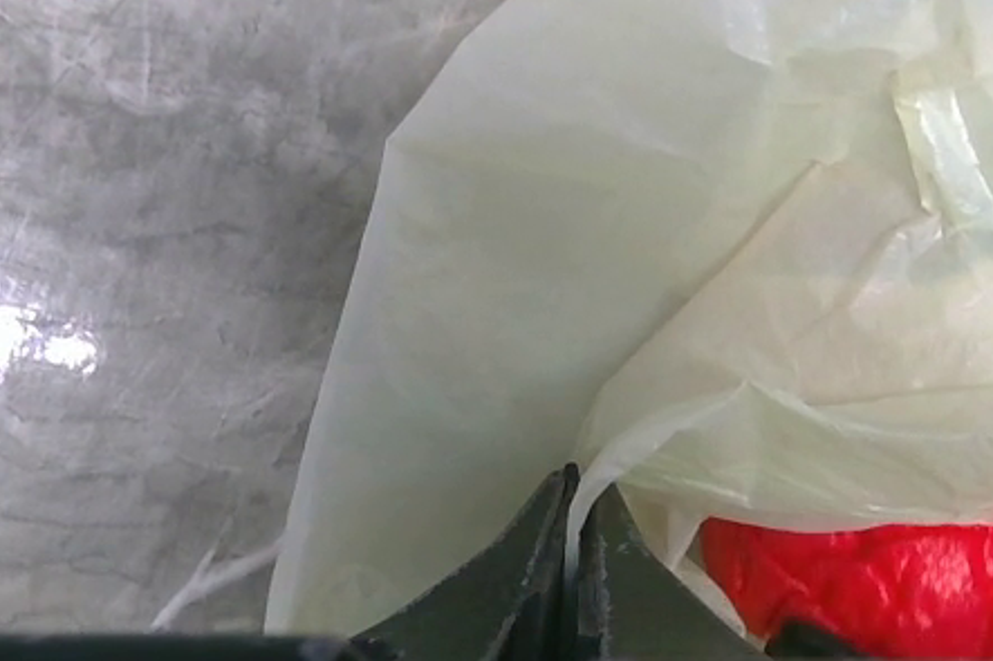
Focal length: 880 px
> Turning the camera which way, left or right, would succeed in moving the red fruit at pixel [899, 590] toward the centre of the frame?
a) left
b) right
b
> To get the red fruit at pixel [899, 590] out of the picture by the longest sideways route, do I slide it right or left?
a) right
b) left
b
